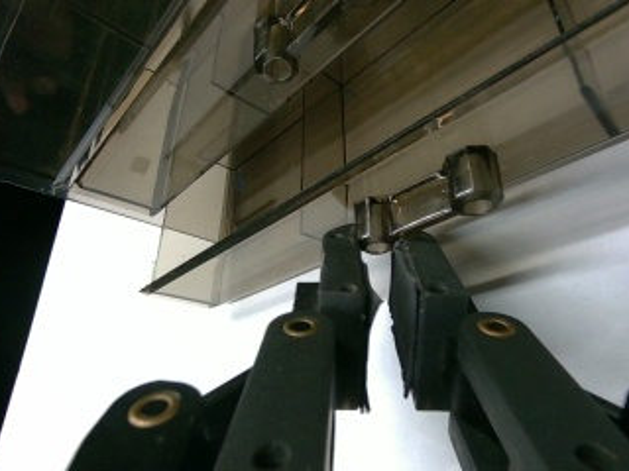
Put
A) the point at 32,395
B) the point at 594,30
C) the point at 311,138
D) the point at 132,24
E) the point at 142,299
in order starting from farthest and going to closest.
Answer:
the point at 32,395 > the point at 142,299 > the point at 311,138 > the point at 132,24 > the point at 594,30

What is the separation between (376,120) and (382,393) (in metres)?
0.08

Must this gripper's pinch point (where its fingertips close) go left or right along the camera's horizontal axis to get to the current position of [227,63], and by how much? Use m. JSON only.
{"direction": "left", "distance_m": 0.036}

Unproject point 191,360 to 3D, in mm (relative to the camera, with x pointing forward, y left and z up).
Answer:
(196, 55, -56)

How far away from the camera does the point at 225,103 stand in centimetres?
11.6

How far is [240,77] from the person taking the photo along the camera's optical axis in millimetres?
107

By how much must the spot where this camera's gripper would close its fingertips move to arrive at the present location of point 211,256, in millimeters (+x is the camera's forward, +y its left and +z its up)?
(20, 46, 0)

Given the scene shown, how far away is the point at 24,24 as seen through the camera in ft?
0.31

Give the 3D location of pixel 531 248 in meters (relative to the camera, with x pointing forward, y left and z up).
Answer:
(0.092, -0.048, -0.003)

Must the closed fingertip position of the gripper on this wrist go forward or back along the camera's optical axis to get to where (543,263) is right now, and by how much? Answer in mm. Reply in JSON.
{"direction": "back", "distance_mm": 23}

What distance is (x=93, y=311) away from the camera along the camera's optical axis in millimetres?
334

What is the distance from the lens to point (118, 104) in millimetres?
116

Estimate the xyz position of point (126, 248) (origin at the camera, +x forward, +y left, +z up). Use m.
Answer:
(0.313, 0.133, -0.009)

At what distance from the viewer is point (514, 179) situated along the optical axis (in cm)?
9.0

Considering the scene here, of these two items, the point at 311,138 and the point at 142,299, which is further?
the point at 142,299

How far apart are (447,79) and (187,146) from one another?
7.8 centimetres

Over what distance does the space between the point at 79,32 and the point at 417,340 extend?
9.6cm

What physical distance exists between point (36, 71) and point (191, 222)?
81 mm

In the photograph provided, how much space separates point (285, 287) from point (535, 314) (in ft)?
0.28

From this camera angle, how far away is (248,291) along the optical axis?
16.5cm

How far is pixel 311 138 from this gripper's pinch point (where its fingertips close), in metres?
0.07

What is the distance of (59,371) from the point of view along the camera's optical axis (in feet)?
1.18

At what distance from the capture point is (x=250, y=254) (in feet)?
0.43

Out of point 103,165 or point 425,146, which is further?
point 103,165

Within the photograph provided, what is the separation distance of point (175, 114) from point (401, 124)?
0.06 metres

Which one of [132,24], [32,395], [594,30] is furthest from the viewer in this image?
[32,395]

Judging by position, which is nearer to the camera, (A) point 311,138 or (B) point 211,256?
(B) point 211,256
